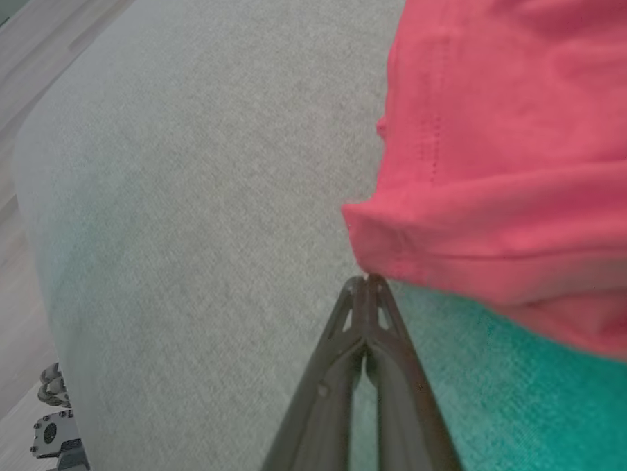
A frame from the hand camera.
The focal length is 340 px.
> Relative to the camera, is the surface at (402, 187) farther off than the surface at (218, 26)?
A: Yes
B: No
B
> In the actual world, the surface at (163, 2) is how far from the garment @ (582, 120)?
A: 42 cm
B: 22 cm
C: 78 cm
A
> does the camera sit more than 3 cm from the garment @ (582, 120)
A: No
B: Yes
B
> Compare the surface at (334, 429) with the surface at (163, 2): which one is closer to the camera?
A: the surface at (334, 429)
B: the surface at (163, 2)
A
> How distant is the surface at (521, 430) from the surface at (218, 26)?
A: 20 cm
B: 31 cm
B
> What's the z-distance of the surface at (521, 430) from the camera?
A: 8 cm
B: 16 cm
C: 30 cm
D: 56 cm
A
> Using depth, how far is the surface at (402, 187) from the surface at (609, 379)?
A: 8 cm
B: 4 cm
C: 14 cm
A
